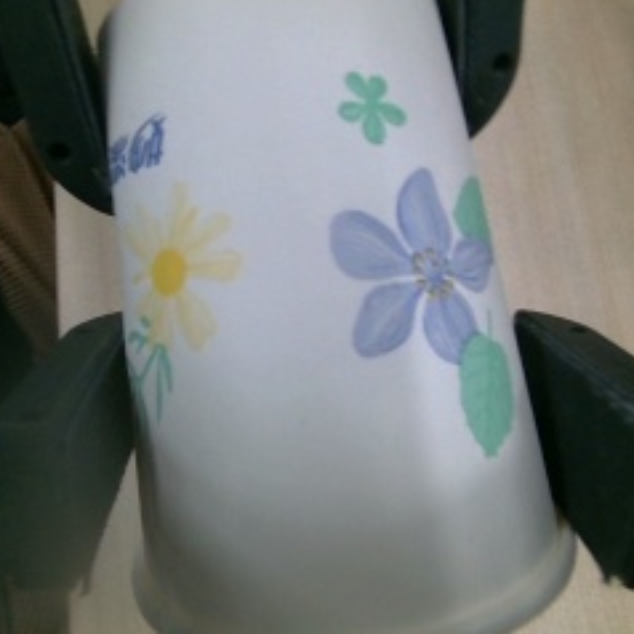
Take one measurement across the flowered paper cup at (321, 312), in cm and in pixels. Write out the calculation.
Real size: about 4.5 cm
Edge pixels: (126, 324), (501, 301)
Size in the image = sqrt((501 - 126)^2 + (324 - 301)^2) = 376 px
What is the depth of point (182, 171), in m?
0.062
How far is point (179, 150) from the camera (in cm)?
6.2
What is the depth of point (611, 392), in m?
0.067
